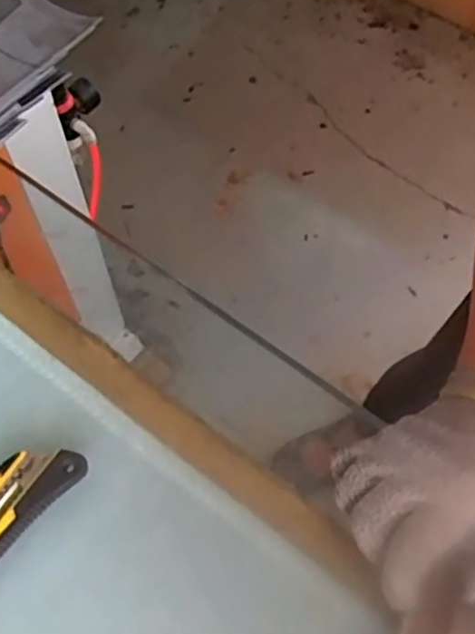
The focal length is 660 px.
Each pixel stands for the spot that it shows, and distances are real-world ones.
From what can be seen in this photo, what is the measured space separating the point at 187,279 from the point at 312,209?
322mm

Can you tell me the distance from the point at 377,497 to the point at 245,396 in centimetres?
92.7

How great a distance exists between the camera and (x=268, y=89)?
5.533 feet

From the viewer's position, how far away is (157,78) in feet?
5.509

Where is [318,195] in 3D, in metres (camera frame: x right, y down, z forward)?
(0.182, -0.272, 1.525)

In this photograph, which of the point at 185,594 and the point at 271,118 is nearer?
the point at 185,594

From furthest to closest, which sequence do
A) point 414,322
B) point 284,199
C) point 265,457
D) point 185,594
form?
point 284,199 > point 414,322 > point 265,457 > point 185,594

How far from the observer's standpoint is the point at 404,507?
344 millimetres

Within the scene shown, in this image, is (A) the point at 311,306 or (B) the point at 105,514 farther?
(A) the point at 311,306

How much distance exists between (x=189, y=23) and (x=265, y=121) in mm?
395

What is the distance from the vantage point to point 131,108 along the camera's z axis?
163.2 cm

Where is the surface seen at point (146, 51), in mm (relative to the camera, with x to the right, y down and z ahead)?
(-232, -669, 1714)

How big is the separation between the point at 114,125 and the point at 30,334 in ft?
4.080

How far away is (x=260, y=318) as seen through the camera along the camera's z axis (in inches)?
53.82

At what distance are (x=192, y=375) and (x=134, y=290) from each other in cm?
21.4

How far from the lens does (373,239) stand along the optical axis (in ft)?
4.754

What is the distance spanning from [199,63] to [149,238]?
21.74 inches

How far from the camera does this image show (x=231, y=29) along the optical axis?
178.6 cm

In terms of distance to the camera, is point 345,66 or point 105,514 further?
point 345,66

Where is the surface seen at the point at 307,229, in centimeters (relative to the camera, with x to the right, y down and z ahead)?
(15.1, -18.9, 146.0)

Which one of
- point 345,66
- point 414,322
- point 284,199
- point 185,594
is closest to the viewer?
point 185,594

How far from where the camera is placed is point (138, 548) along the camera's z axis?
1.302 ft

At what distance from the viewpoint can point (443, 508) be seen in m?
0.335
